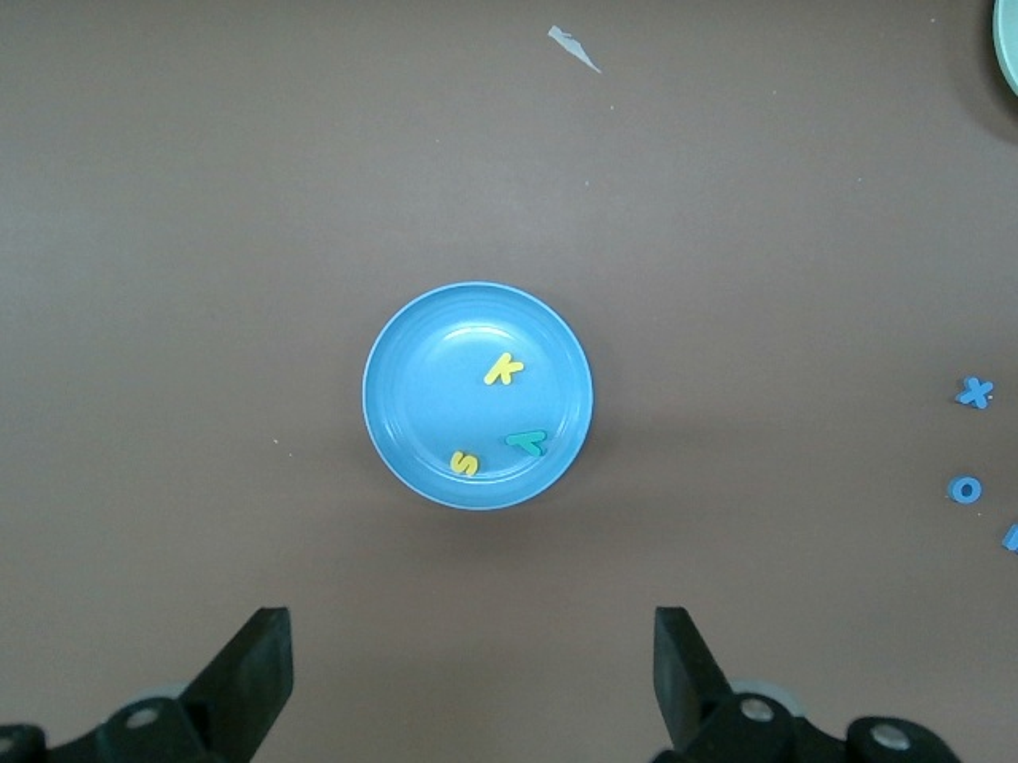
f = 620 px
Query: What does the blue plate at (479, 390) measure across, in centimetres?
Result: Somewhere near 19.6 centimetres.
